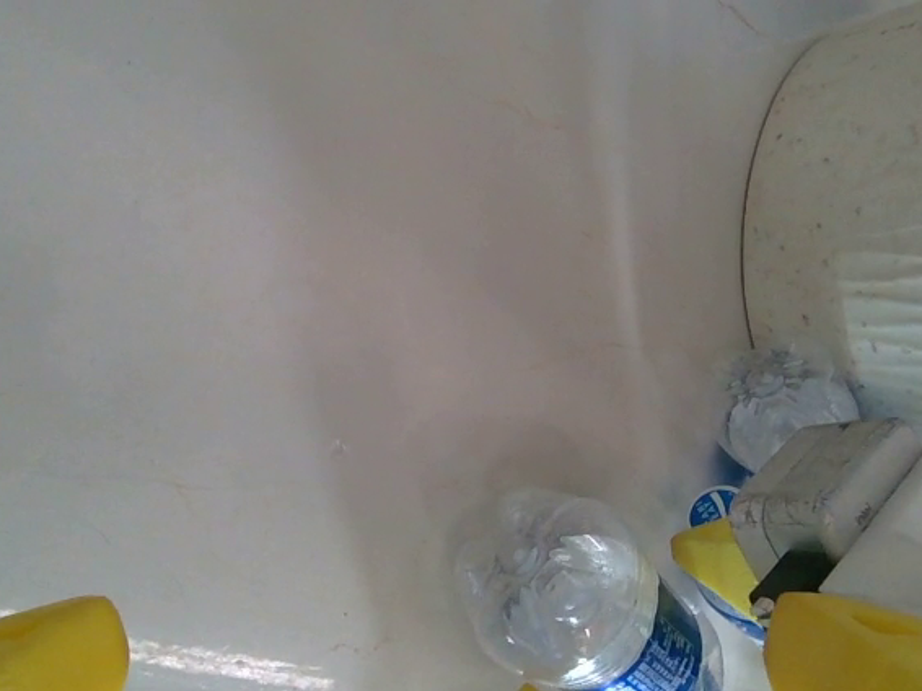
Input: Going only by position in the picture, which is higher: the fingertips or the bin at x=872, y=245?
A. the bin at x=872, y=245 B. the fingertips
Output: A. the bin at x=872, y=245
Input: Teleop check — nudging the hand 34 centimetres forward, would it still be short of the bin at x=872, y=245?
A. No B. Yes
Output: A. No
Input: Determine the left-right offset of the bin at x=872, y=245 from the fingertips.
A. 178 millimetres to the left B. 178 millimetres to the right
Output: B. 178 millimetres to the right
